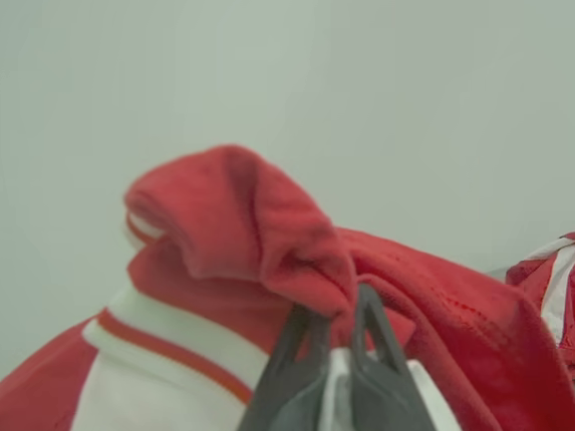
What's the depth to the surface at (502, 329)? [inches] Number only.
4.8
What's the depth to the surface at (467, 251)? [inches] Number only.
35.9
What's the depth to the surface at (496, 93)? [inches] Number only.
32.8
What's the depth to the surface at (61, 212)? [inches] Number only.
20.5
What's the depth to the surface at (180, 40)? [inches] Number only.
21.5
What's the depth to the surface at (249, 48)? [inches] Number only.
23.2
